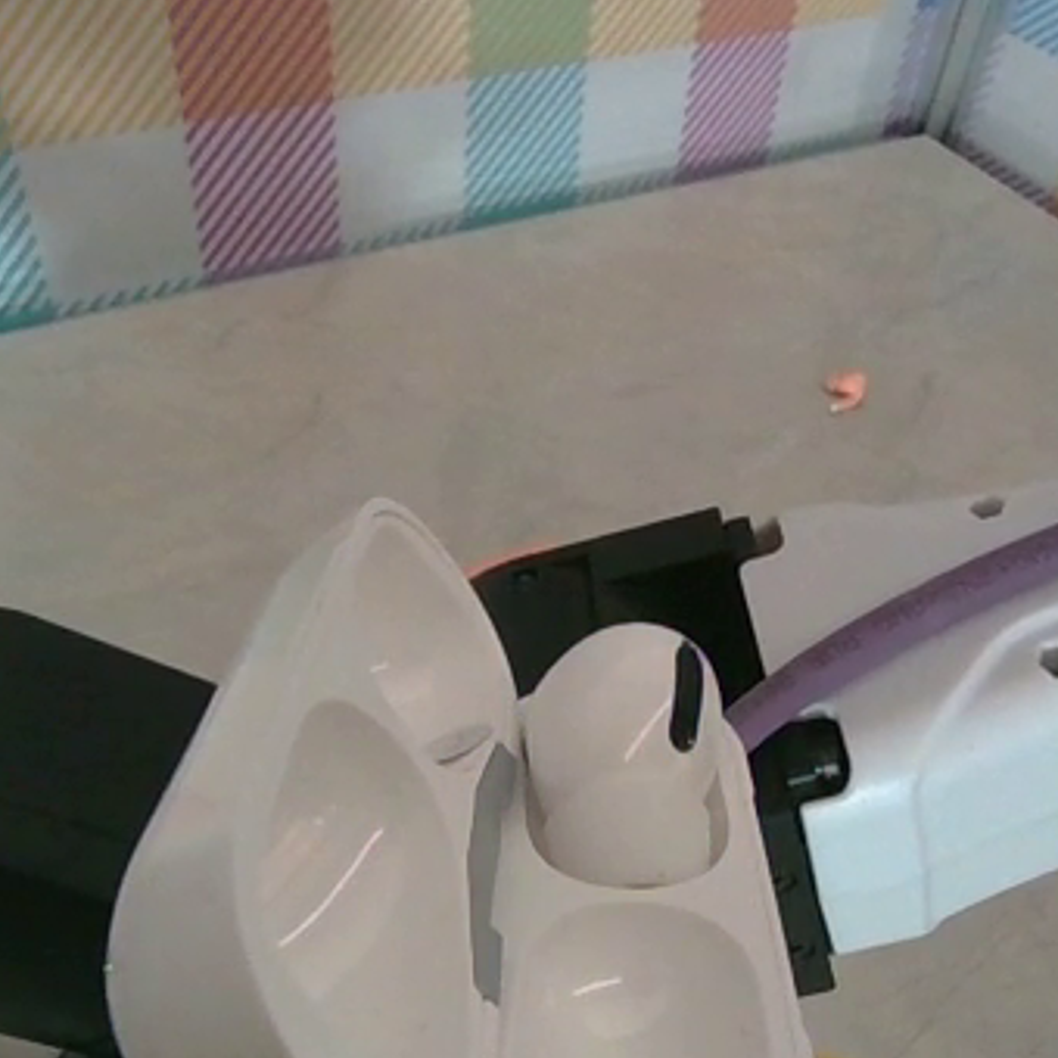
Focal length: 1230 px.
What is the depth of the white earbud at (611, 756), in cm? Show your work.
Real size: about 1.4 cm
Edge pixels: (527, 756), (717, 756)
Size in pixels = 717 - 527 = 190 px
Distance = focal length * real size / size in pixels = 1230 * 1.4 / 190 = 9.1 cm
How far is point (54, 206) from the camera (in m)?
0.64
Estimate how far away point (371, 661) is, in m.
0.09
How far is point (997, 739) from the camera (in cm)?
17.5
